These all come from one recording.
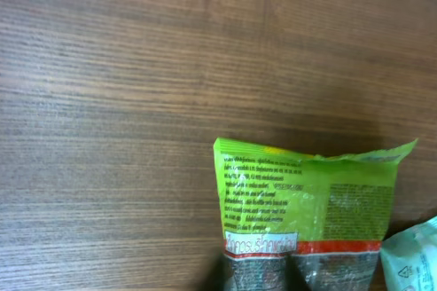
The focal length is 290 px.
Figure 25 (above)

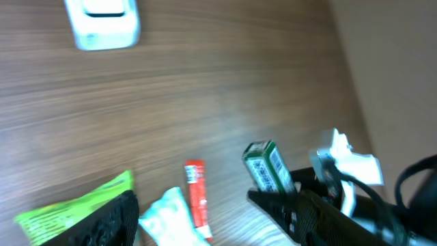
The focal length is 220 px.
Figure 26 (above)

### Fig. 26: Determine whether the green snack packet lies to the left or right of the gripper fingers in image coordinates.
left

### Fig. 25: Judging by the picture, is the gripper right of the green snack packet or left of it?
left

